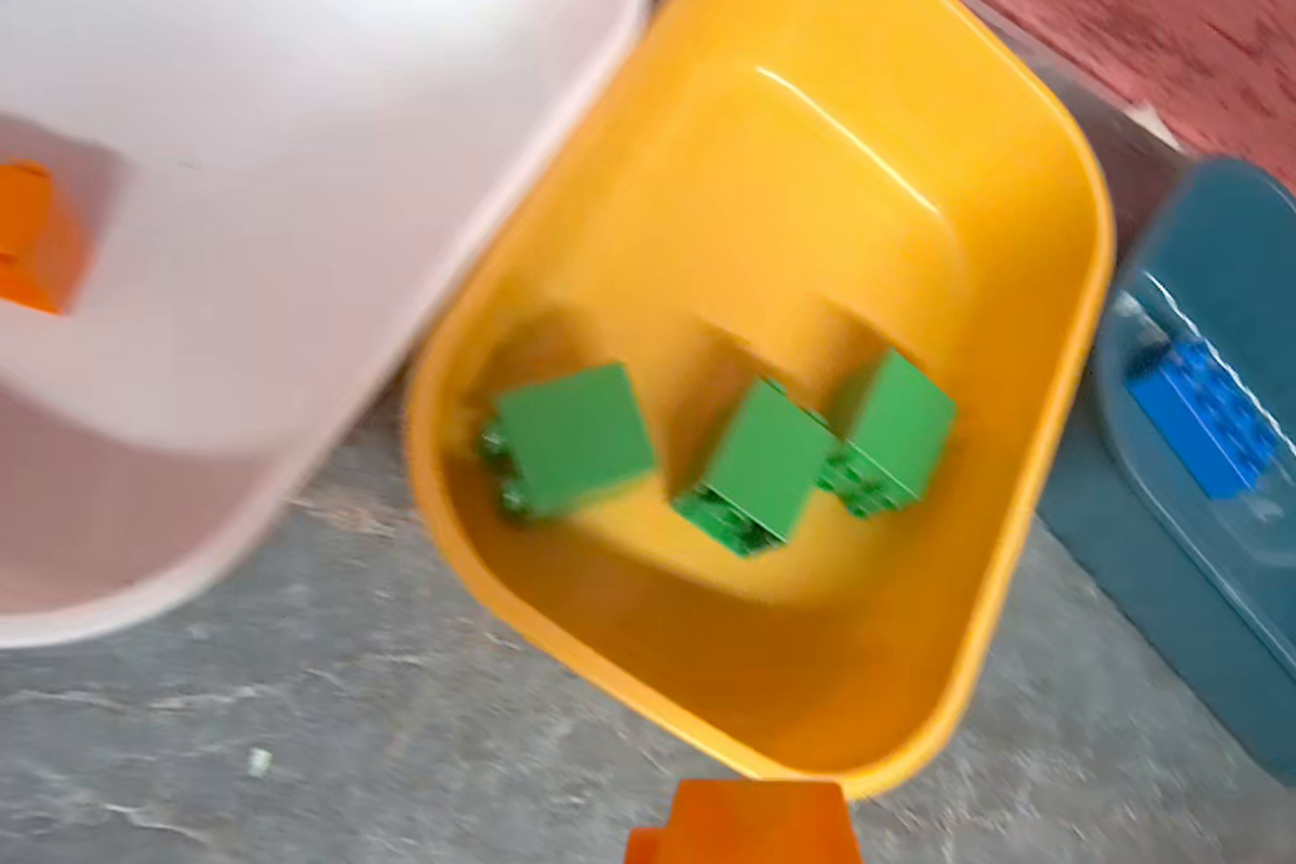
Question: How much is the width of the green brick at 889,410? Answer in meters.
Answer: 0.038 meters

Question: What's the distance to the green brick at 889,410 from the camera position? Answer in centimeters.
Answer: 27.9 centimeters

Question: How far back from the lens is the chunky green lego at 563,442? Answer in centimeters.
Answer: 23.2 centimeters

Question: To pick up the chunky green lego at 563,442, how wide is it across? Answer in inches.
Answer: 1.7 inches

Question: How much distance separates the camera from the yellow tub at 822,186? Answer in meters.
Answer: 0.327 meters

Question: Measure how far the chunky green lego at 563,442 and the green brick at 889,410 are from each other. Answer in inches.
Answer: 4.3 inches

